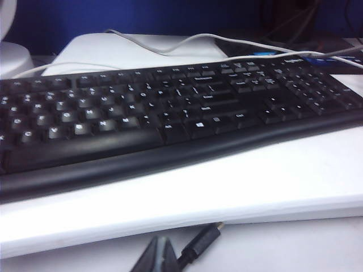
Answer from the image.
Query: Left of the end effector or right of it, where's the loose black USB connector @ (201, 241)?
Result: right
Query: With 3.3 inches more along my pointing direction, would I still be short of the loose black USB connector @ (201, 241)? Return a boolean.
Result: false
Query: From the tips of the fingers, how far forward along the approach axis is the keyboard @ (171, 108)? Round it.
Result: about 16 centimetres
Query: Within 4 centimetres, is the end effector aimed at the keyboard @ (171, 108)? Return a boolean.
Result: true
